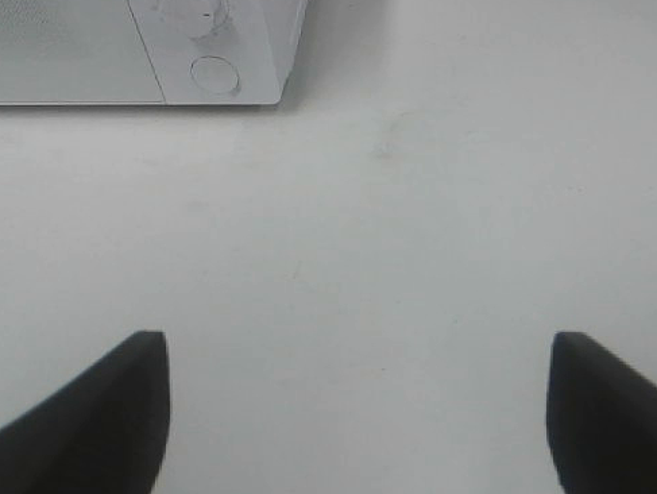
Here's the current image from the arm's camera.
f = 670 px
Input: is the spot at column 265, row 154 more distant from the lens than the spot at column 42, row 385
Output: yes
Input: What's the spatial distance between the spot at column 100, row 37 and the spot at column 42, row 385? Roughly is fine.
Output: roughly 0.25 m
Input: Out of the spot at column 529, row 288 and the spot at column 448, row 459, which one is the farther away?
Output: the spot at column 529, row 288
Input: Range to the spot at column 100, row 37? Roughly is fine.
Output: roughly 0.49 m
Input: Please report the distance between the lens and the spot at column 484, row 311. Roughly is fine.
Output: roughly 0.41 m
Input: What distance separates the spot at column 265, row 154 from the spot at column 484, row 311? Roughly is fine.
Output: roughly 0.21 m
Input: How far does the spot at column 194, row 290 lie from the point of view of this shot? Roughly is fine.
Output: roughly 0.44 m
